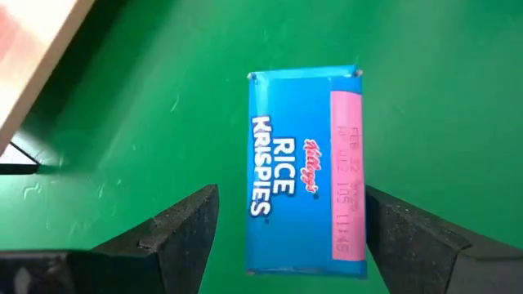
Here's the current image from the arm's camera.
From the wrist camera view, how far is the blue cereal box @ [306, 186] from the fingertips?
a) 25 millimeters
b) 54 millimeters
a
